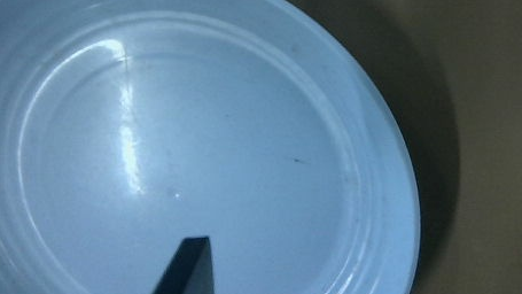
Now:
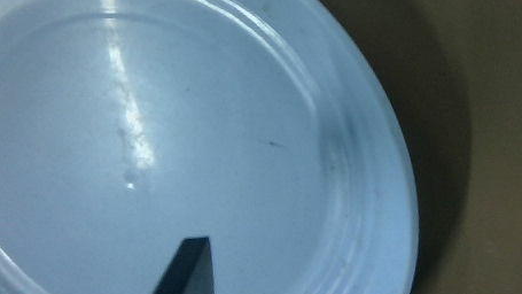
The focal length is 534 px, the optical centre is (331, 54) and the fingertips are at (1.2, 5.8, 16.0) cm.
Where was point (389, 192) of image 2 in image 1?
[395, 199]
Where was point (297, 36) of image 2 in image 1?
[320, 71]
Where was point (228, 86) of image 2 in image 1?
[261, 113]
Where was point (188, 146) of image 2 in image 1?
[225, 163]
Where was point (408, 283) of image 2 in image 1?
[412, 273]
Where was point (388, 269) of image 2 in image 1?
[394, 264]
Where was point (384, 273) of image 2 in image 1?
[391, 268]
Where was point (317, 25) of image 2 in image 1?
[337, 63]
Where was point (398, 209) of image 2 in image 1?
[403, 213]
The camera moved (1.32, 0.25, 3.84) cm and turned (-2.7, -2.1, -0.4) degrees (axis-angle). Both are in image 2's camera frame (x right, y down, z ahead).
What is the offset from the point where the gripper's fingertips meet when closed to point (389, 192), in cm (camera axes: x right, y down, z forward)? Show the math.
Same point in image 1: (395, 199)
Lens distortion: small
With the camera's turn undone = (395, 199) rotated by (2.7, 2.1, 0.4) degrees = (413, 173)
Shift in x = 413 - 389 = 24 px
Pixels from centre = 413 - 331 = 82 px
Depth = (focal length × move right - pixels from centre × move ahead) / shift = (534 × 1.32 - 82 × 3.84) / 24 = (704.88 - 314.88) / 24 = 390 / 24 = 16.2 cm
Right of the camera = (x - centre x) × depth / focal length = (389 - 331) × 16.2 / 534 = 1.8 cm
Down from the camera = (y - centre y) × depth / focal length = (192 - 54) × 16.2 / 534 = 4.2 cm
Offset = (right, down, depth) - fingertips = (1.8, 4.2, 16.2) - (1.2, 5.8, 16.0) = (0.6, -1.6, 0.2) cm
If I closed now, would that point be between the fingertips? maybe
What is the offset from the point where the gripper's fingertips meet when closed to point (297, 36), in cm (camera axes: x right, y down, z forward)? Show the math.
Same point in image 1: (320, 71)
Lens distortion: small
With the camera's turn undone = (320, 71) rotated by (2.7, 2.1, 0.4) degrees = (340, 46)
Shift in x = 340 - 297 = 43 px
Pixels from centre = 340 - 331 = 9 px
Depth = (focal length × move right - pixels from centre × move ahead) / shift = (534 × 1.32 - 9 × 3.84) / 43 = (704.88 - 34.56) / 43 = 670.32 / 43 = 15.6 cm
Right of the camera = (x - centre x) × depth / focal length = (297 - 331) × 15.6 / 534 = -1.0 cm
Down from the camera = (y - centre y) × depth / focal length = (36 - 54) × 15.6 / 534 = -0.5 cm
Offset = (right, down, depth) - fingertips = (-1.0, -0.5, 15.6) - (1.2, 5.8, 16.0) = (-2.2, -6.3, -0.4) cm
If I closed now, would that point be between the fingertips? no
